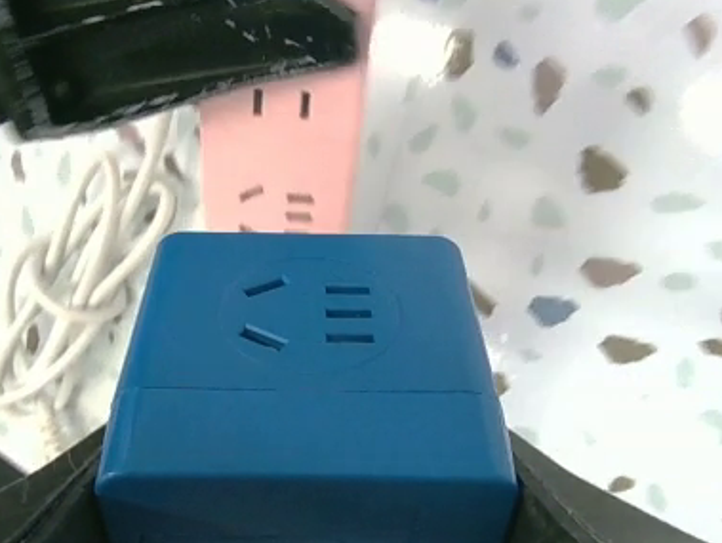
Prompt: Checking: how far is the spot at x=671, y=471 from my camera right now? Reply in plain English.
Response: I'd estimate 28.6 cm.

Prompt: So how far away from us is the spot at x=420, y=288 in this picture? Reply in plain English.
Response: Roughly 13.1 cm.

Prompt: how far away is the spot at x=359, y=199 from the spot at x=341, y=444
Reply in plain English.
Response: Somewhere around 25.4 cm.

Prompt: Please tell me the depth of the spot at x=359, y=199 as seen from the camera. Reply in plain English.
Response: Roughly 34.8 cm from the viewpoint.

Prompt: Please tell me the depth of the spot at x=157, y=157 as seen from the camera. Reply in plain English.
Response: Close to 38.8 cm.

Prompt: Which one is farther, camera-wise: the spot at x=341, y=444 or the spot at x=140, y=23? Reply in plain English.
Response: The spot at x=140, y=23 is further.

